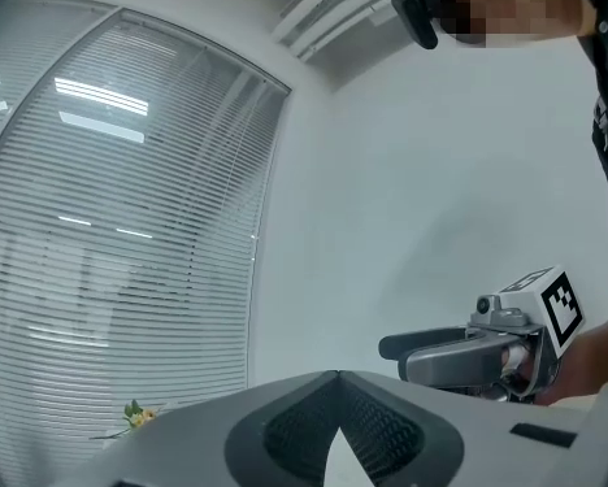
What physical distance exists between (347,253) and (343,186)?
0.332m

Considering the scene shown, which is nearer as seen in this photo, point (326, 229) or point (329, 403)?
point (329, 403)

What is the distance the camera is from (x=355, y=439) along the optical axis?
68mm

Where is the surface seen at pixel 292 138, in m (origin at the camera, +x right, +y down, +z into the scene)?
(-0.072, -0.557, 1.013)

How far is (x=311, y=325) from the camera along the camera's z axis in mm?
760

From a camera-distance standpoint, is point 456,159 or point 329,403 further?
point 456,159

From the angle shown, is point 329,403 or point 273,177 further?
point 273,177

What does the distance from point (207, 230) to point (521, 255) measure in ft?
3.319

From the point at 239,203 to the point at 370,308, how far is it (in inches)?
25.91

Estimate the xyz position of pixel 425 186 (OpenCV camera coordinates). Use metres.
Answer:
(0.411, -0.214, 0.597)

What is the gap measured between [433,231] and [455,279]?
16.9cm

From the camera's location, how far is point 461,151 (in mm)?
528

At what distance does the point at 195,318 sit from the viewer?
634mm

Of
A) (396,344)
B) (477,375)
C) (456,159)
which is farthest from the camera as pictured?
(456,159)

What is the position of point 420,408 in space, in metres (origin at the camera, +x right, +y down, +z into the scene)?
(0.039, 0.058, 0.046)

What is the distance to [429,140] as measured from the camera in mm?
635

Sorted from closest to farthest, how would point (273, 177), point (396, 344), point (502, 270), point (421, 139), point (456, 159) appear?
1. point (396, 344)
2. point (502, 270)
3. point (456, 159)
4. point (421, 139)
5. point (273, 177)

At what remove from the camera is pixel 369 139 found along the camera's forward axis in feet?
2.845

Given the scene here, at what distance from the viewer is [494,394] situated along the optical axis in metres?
0.090

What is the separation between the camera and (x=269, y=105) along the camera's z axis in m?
0.999

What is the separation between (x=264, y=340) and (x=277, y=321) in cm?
9.3

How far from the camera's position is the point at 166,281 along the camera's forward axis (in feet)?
1.986

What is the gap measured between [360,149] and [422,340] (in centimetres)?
92.1
